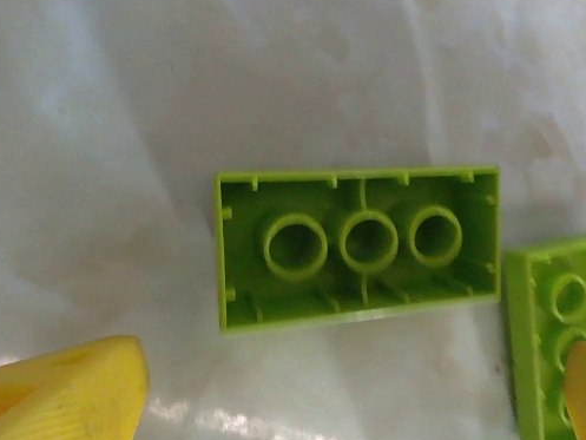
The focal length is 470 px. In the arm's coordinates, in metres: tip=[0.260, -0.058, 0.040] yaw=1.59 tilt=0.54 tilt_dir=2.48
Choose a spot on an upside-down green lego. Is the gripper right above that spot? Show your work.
Upside-down green lego: at (360, 247)
Going straight down, the gripper lands at: (317, 322)
Error right in the image ~ 0.005 m
Error up in the image ~ 0.022 m
Image right, in the arm's axes = (cos(yaw), sin(yaw)) = (cos(1.59), sin(1.59)) = (-0.019, 1.000)
Image up, in the arm's axes = (-sin(yaw), cos(yaw)) = (-1.000, -0.019)
Move = error right * image right + error up * image up = 0.005 * (-0.019, 1.000) + 0.022 * (-1.000, -0.019) = (-0.022, 0.005) m
Goal = tip + move = (0.260, -0.058) + (-0.022, 0.005) = (0.238, -0.053) m
Length of the move = sqrt((-0.022)**2 + 0.005**2) = 0.023 m
Lined up (within 0.02 m)? 0.023 >= 0.02, so no
